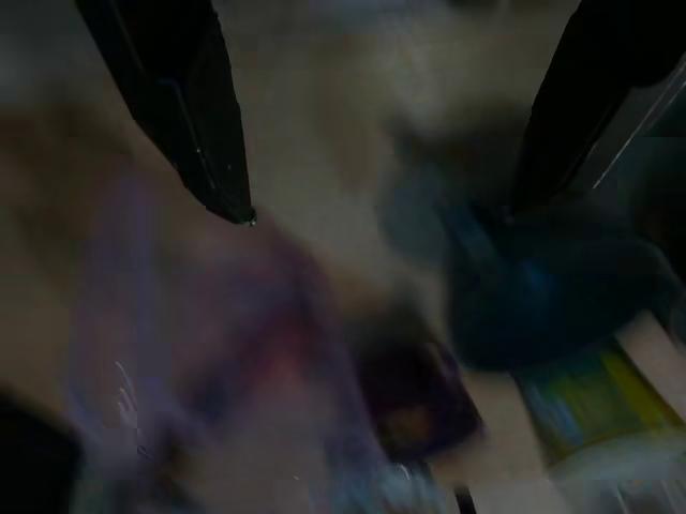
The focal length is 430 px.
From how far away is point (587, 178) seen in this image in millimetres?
76

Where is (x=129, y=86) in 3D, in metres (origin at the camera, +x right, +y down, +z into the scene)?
(-0.033, -0.027, 0.064)

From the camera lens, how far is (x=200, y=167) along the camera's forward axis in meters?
0.08

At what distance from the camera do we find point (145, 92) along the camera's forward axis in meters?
0.06

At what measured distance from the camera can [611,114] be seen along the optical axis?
65 millimetres

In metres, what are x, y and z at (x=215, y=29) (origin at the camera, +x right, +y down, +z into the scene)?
(-0.022, -0.040, 0.072)

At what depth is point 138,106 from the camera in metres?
0.07

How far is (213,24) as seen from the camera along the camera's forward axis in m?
0.07

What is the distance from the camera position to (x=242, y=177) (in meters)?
0.10

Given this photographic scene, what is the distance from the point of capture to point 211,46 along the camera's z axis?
0.07 meters

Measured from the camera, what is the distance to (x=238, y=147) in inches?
3.64
